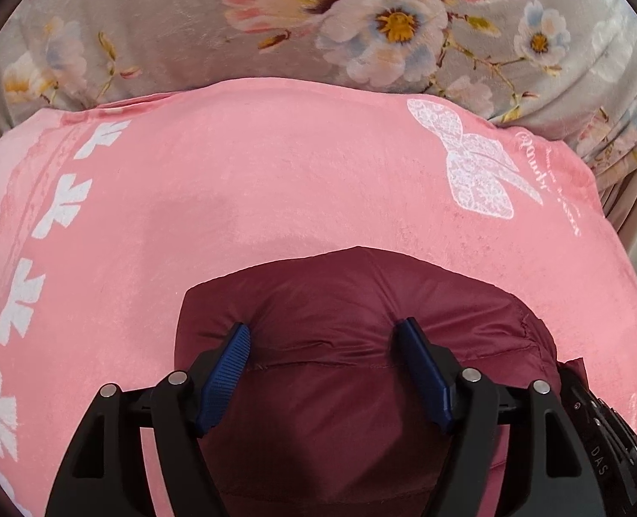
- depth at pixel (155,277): 19.8 cm
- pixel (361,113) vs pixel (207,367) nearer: pixel (207,367)
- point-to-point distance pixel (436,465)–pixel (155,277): 23.6 cm
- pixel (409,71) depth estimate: 35.7 cm
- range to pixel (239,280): 13.0 cm
